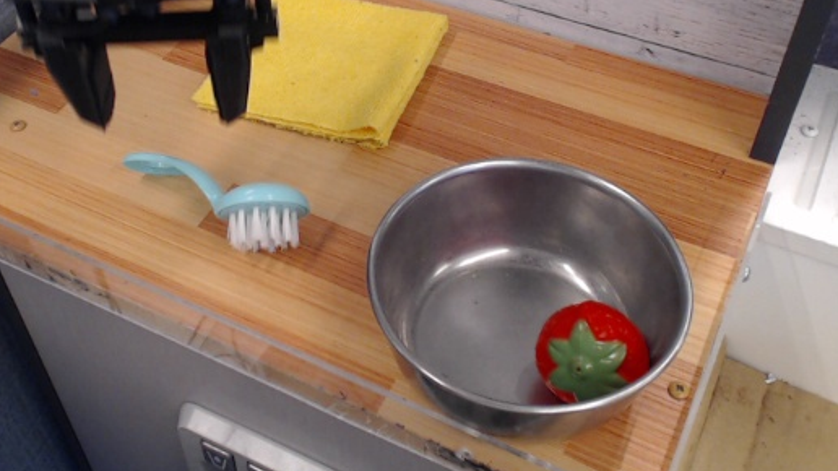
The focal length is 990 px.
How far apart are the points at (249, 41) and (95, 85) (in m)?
0.070
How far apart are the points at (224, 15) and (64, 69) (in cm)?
6.6
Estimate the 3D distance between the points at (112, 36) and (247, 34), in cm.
5.4
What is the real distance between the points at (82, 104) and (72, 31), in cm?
3.4
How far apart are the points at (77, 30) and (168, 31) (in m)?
0.034
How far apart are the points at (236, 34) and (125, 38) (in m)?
0.046
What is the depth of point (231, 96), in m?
0.398
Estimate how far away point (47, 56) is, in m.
0.377
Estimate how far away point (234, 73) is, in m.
0.388
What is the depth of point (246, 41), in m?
0.375
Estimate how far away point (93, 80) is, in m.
0.396
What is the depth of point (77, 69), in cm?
38.2
